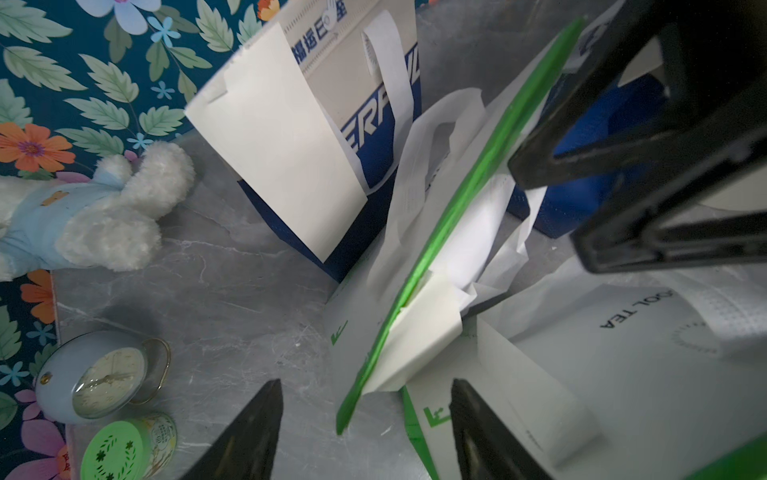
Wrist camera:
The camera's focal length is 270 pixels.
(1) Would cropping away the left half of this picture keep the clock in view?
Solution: no
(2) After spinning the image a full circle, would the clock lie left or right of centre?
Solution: left
